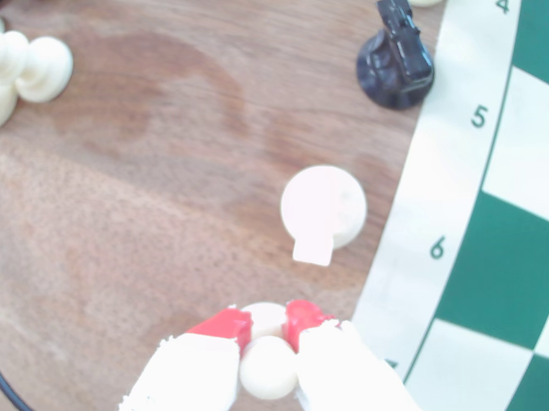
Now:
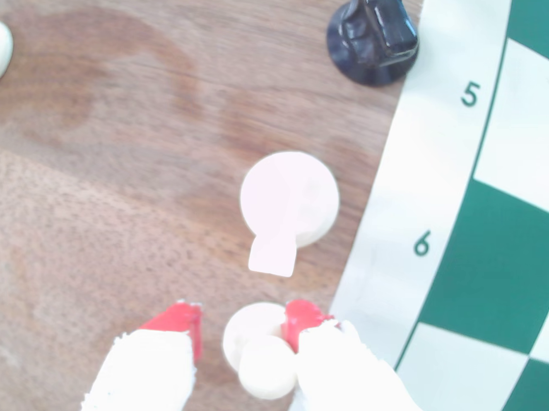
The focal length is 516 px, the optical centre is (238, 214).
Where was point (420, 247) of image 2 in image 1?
[436, 251]
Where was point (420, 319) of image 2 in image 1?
[436, 316]
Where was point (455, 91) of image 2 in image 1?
[466, 114]
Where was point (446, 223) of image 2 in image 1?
[458, 230]
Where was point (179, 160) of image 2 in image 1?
[227, 172]
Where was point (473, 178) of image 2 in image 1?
[481, 190]
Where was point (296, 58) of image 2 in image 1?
[330, 85]
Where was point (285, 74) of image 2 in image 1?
[320, 99]
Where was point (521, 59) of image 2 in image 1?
[524, 85]
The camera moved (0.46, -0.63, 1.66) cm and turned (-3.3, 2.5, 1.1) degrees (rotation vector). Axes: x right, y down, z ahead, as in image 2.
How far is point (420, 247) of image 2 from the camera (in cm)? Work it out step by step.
Match in image 1: (436, 251)
Lens distortion: too large to triangulate
Depth by eye ≈ 11.3 cm
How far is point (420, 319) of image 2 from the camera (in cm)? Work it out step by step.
Match in image 1: (436, 316)
Lens distortion: too large to triangulate
Depth by eye ≈ 11.4 cm
